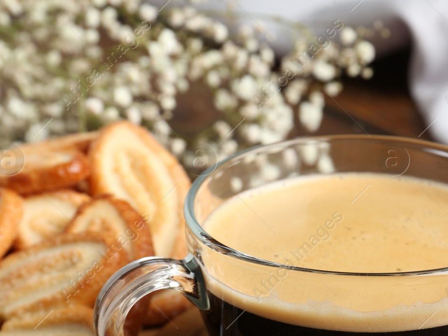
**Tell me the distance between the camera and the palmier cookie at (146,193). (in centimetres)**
37.9

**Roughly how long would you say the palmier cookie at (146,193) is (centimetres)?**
6.7

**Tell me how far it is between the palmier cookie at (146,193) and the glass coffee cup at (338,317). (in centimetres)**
13.7

